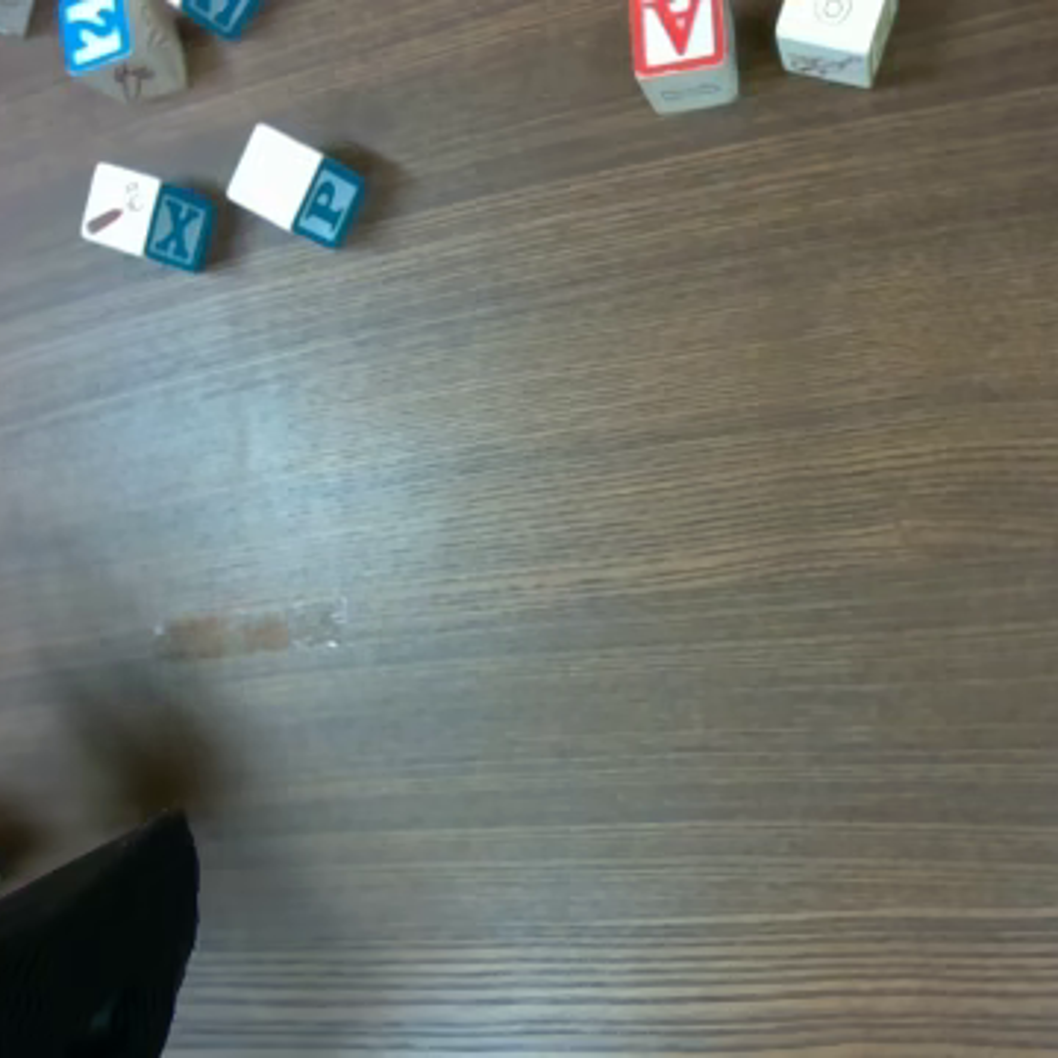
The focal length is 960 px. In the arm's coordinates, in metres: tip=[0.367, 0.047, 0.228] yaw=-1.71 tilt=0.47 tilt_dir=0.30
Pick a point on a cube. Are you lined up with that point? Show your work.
Cube: pixel (295, 186)
Spot straight below the gripper: (805, 621)
Error right in the image: about -0.179 m
Error up in the image: about 0.153 m
Image right, in the arm's axes = (cos(yaw), sin(yaw)) = (cos(-1.71), sin(-1.71)) = (-0.139, -0.990)
Image up, in the arm's axes = (-sin(yaw), cos(yaw)) = (0.990, -0.139)
Move = error right * image right + error up * image up = -0.179 * (-0.139, -0.990) + 0.153 * (0.990, -0.139) = (0.176, 0.156) m
New position = tip + move = (0.367, 0.047) + (0.176, 0.156) = (0.543, 0.203) m
Length of the move = sqrt(0.176^2 + 0.156^2) = 0.235 m
Lined up (within 0.02 m)? 0.235 >= 0.02, so no
